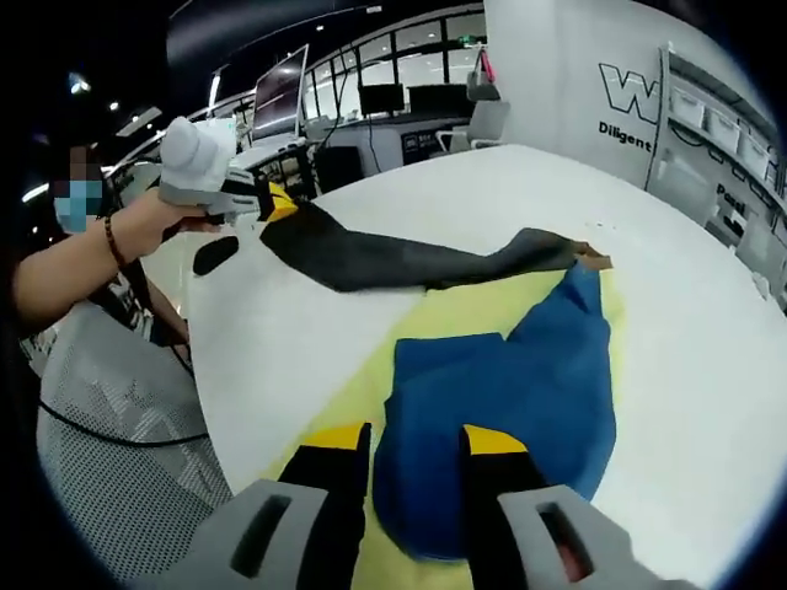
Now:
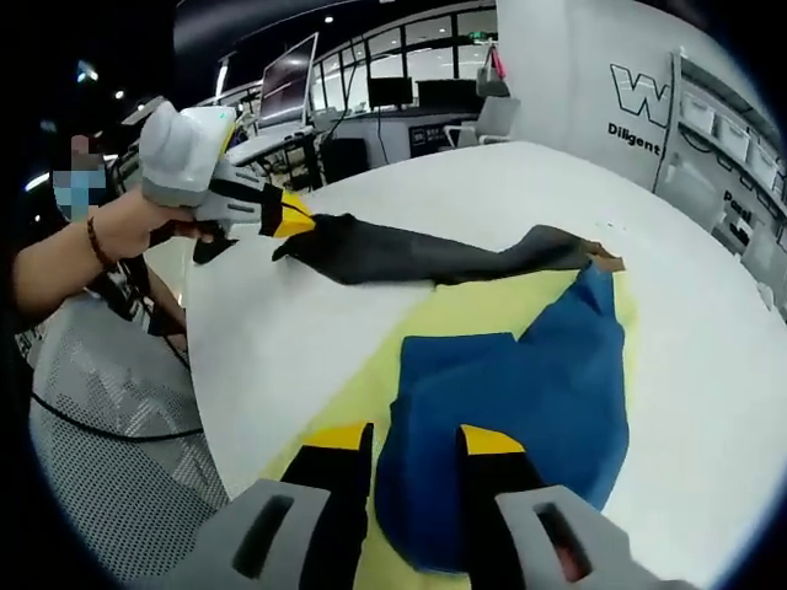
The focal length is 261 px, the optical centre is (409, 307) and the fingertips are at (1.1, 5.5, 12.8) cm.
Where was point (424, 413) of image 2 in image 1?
[419, 413]
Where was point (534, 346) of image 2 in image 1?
[521, 344]
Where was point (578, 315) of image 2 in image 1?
[565, 314]
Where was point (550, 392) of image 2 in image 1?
[537, 389]
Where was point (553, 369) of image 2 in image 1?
[540, 367]
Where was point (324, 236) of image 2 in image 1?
[319, 245]
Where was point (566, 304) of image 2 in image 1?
[552, 303]
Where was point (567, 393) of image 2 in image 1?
[553, 390]
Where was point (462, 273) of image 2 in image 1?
[454, 278]
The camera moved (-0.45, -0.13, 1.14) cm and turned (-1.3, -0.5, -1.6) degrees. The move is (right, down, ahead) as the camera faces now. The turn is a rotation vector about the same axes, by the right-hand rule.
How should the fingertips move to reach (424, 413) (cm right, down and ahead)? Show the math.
In image 1: (419, 413)
Lens distortion: small
Without the rotation = (419, 413) rotated by (1.3, 0.5, 1.6) degrees = (418, 406)
Disparity in y = 406 - 413 = -7 px, too small to triangulate
Depth by eye ≈ 13.2 cm
Right of the camera ≈ 0.8 cm
Down from the camera ≈ 5.7 cm
Offset = (right, down, depth) - fingertips = (0.8, 5.7, 13.2) - (1.1, 5.5, 12.8) = (-0.3, 0.2, 0.4) cm
Would closing now pinch that exact spot? yes
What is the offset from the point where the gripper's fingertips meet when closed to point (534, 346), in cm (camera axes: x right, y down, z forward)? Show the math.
In image 1: (521, 344)
Lens distortion: too large to triangulate
Depth by eye ≈ 17.8 cm
Right of the camera ≈ 9.4 cm
Down from the camera ≈ 2.9 cm
Offset = (right, down, depth) - fingertips = (9.4, 2.9, 17.8) - (1.1, 5.5, 12.8) = (8.3, -2.6, 5.0) cm
Would closing now pinch that exact spot? no
